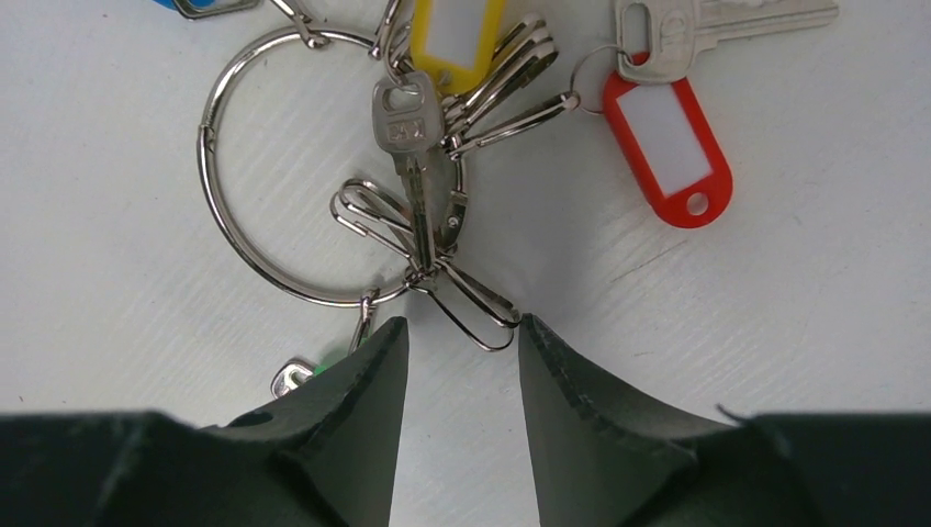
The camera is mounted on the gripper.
### If a scanner read this picture from top to bottom, which of the red-tagged key @ [654, 114] or the yellow tag @ [457, 24] would get scanned first?
A: the red-tagged key B: the yellow tag
B

### For an arm entering from the right edge of the camera's view, which of the plain silver key @ [690, 22] or the yellow tag @ [457, 24] is first in line?
A: the yellow tag B: the plain silver key
B

### In the camera image, which way should you move to go from the yellow tag @ [457, 24] toward the plain silver key @ [690, 22], left or right?
A: right B: left
A

### If the gripper needs to retreat from the red-tagged key @ [654, 114], does it go left or right from the camera's viewpoint?
A: right B: left
B

